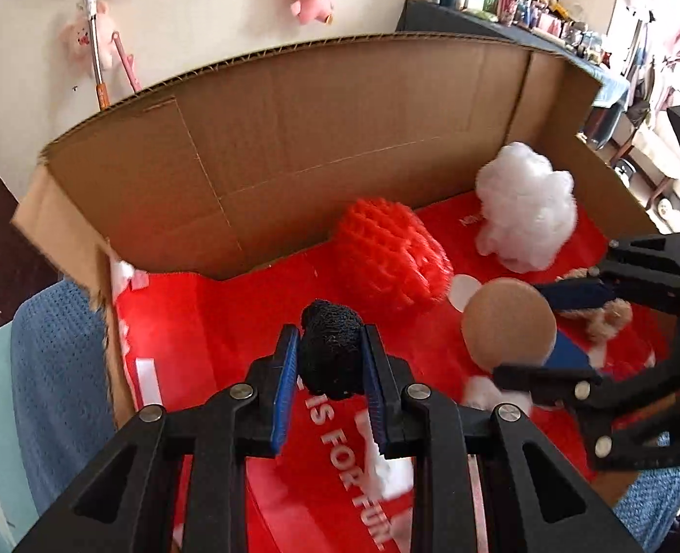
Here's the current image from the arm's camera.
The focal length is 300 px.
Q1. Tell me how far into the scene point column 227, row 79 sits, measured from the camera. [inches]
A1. 3.6 in.

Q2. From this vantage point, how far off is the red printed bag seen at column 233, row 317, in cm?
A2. 17.9 cm.

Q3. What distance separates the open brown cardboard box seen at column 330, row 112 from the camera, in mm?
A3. 125 mm.

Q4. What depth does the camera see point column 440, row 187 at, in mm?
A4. 215 mm.

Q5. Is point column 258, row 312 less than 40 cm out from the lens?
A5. Yep.

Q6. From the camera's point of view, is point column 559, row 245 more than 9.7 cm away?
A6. Yep.

